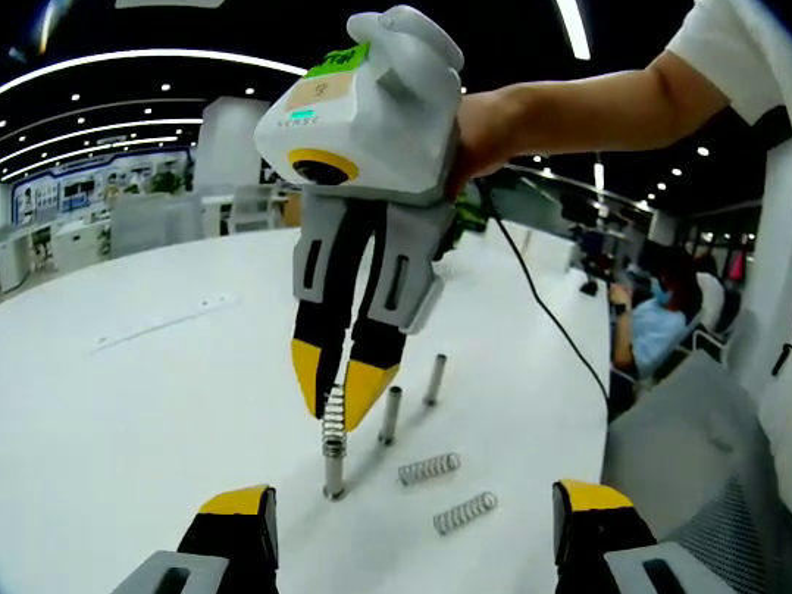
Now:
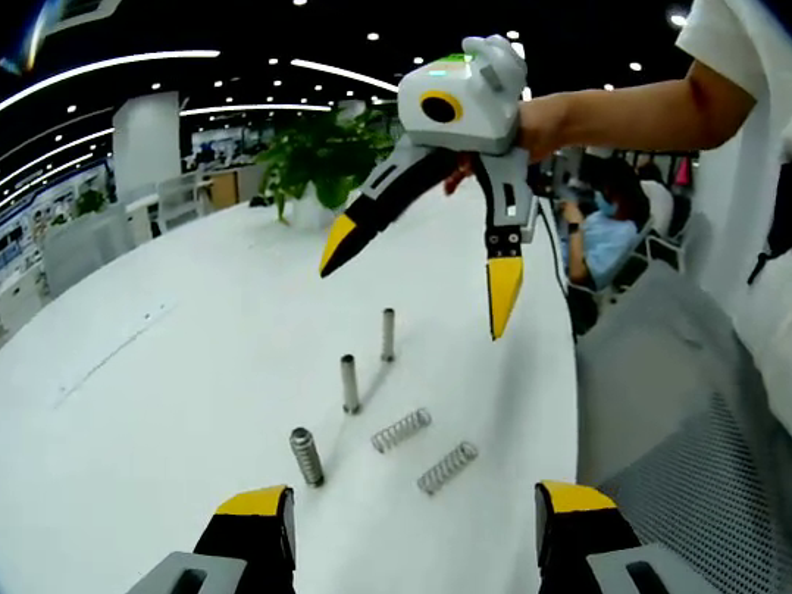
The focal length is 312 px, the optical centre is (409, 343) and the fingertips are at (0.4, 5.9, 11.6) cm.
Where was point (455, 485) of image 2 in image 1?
[469, 530]
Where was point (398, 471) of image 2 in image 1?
[418, 506]
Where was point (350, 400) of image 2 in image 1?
[386, 430]
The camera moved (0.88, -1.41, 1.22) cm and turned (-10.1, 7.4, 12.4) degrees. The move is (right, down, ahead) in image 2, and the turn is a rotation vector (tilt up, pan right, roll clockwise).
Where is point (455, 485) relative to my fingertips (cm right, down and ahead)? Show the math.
Match in image 1: (469, 530)
Lens distortion: too large to triangulate
Estimated depth: about 22.0 cm
Right of the camera: about 3.5 cm
Down from the camera: about 10.8 cm
Offset = (right, down, depth) - fingertips = (3.5, 10.8, 22.0) - (0.4, 5.9, 11.6) = (3.1, 4.9, 10.4) cm
Between the fingers? no
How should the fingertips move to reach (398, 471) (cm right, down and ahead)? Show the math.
Match in image 1: (418, 506)
Lens distortion: too large to triangulate
Estimated depth: about 22.8 cm
Right of the camera: about -0.8 cm
Down from the camera: about 9.9 cm
Offset = (right, down, depth) - fingertips = (-0.8, 9.9, 22.8) - (0.4, 5.9, 11.6) = (-1.2, 4.0, 11.2) cm
Between the fingers? no
